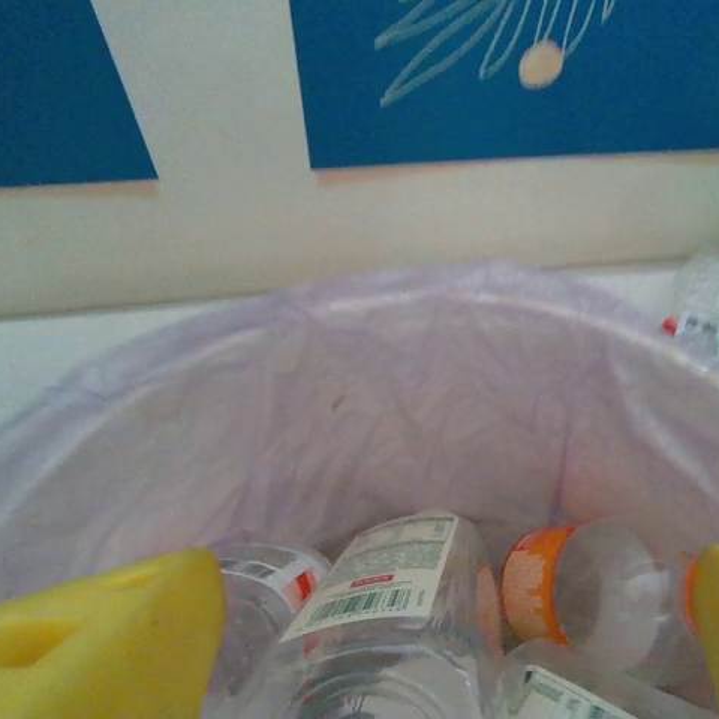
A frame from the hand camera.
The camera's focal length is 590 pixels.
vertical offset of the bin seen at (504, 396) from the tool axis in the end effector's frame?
Down: 4.7 centimetres
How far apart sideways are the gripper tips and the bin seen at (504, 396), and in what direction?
Right: 2.1 centimetres
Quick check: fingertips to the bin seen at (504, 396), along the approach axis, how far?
14.3 centimetres
